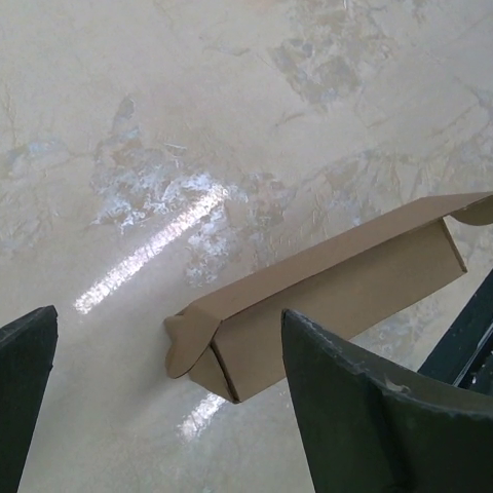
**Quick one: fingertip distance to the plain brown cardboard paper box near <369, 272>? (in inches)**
approx. 6 inches

